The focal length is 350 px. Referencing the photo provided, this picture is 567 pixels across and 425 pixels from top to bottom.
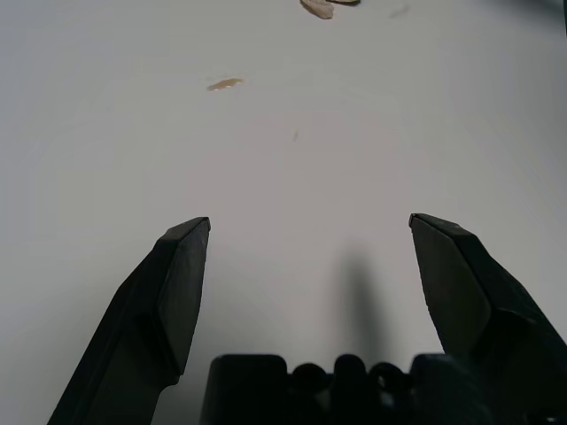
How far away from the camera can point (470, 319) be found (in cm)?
8.6

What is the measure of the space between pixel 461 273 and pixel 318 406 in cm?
5.6

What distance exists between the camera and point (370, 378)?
60mm

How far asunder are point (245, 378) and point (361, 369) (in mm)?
20

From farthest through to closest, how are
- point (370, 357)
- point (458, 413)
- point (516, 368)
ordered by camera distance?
point (370, 357)
point (516, 368)
point (458, 413)

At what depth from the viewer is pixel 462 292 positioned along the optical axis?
90 mm

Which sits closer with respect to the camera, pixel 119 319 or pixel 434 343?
pixel 119 319

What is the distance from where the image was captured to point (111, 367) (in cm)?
6.7

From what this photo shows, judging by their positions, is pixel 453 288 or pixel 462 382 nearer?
pixel 462 382

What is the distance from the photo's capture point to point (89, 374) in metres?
0.06

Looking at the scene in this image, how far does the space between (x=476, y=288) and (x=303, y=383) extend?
0.165ft

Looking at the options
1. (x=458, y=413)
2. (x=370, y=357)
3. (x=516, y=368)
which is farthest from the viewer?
(x=370, y=357)

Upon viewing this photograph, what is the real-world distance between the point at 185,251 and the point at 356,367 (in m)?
0.06

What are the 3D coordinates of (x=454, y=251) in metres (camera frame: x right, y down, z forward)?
(0.047, 0.011, 0.096)

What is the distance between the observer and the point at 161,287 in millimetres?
83

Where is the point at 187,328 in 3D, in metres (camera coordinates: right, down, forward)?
(-0.027, 0.032, 0.096)

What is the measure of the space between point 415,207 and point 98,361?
0.18 metres

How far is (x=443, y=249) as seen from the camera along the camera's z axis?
103 millimetres

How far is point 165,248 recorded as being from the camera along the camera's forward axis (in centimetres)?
9.5

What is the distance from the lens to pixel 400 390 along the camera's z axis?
0.06m

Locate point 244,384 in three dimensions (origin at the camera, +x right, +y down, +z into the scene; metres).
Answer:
(-0.007, 0.030, 0.061)

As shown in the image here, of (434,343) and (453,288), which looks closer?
(453,288)
